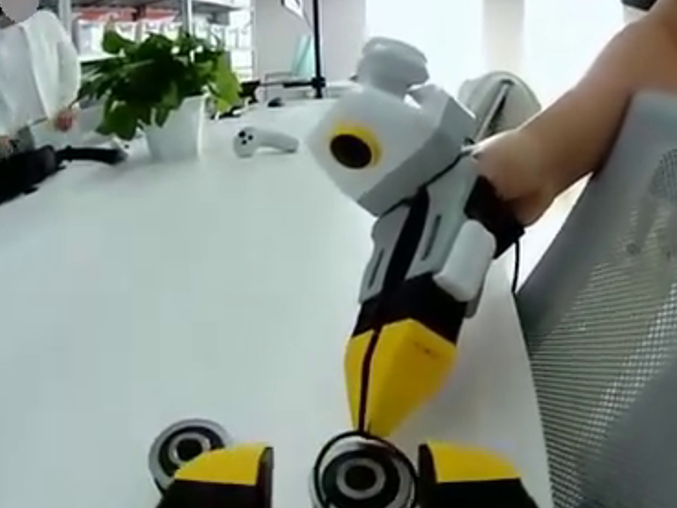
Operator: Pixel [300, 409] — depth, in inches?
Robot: 7.6 inches
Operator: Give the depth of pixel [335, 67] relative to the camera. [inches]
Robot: 204.8 inches
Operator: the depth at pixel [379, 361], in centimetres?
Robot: 15.2 centimetres
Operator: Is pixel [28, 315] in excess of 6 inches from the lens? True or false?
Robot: true
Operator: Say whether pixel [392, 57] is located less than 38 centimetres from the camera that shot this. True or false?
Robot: true
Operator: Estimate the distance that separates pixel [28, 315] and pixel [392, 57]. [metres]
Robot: 0.357 metres
